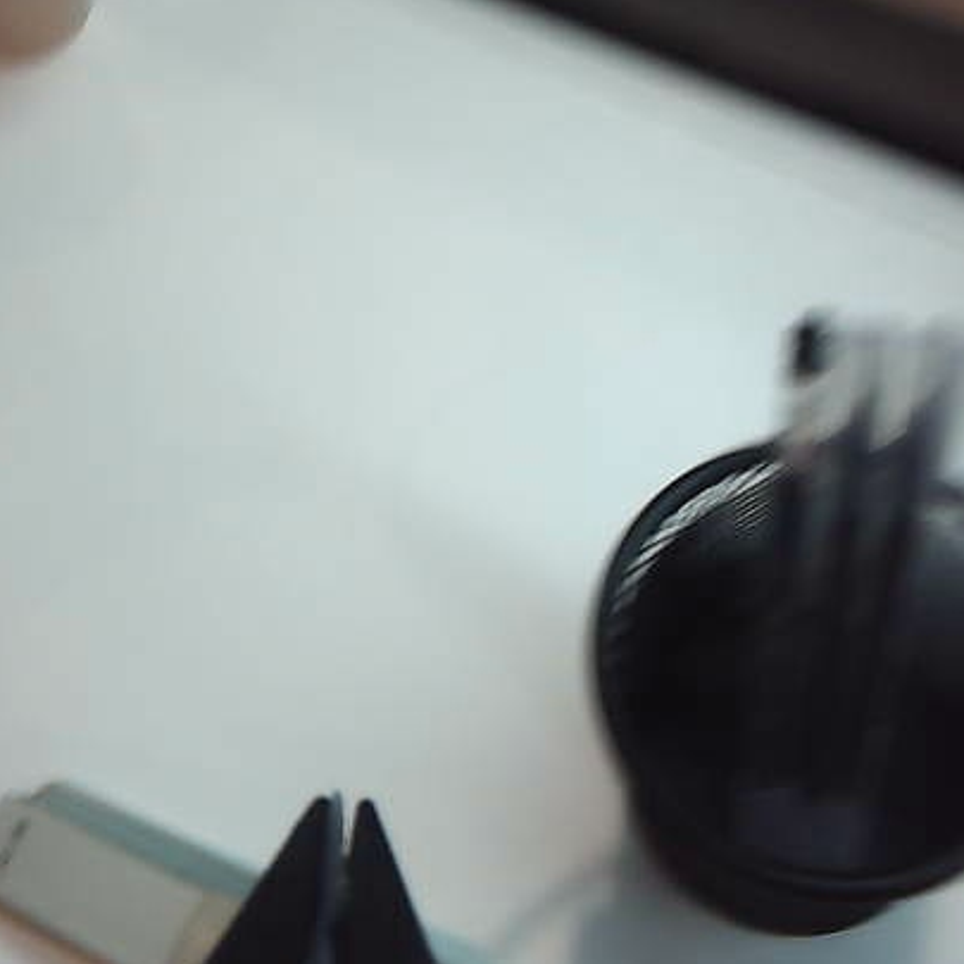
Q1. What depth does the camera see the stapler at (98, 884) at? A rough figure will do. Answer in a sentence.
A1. The distance from the camera to the stapler at (98, 884) is 28 cm.

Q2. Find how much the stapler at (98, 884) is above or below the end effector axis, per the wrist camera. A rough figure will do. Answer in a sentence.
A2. In the gripper's frame, the stapler at (98, 884) sits relative to its pointing line, up or down, at 17 cm down.

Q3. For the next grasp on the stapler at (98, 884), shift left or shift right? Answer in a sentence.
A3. From the hand's current position, the stapler at (98, 884) is to the left.

